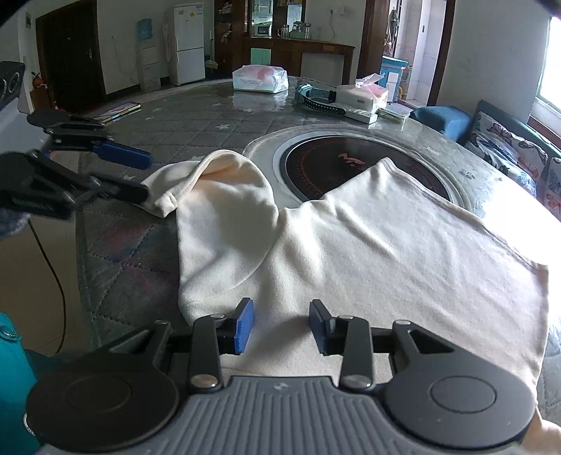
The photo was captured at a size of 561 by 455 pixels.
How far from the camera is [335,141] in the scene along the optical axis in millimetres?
388

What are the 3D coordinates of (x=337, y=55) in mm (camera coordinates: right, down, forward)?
(557, -1868, 2031)

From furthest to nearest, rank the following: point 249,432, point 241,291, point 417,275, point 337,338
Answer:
1. point 417,275
2. point 241,291
3. point 337,338
4. point 249,432

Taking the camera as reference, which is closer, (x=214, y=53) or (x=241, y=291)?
(x=241, y=291)

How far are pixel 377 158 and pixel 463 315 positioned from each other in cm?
26.6

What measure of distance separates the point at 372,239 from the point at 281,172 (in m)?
0.144

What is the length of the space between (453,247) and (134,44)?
4.844 metres

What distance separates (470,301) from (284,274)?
0.545ft

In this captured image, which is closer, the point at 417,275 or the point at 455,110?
the point at 417,275

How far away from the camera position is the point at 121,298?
17.4 cm

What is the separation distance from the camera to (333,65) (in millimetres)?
2148

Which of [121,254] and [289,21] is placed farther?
[289,21]

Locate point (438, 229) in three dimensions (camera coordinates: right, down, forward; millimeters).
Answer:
(171, -16, 246)

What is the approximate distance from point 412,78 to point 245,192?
4.618 m

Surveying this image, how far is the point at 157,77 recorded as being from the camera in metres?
3.286

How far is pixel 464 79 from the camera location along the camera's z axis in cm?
133.3

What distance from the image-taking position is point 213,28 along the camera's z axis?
3365mm

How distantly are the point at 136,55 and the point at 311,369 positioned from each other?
483.8 cm

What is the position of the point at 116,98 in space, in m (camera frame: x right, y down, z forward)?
(-2.746, -2.435, 3.210)

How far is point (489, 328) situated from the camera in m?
0.160

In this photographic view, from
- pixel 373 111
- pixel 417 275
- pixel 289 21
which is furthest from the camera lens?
pixel 289 21

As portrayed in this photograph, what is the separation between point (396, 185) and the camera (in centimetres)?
30.0

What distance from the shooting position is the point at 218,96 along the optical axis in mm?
547
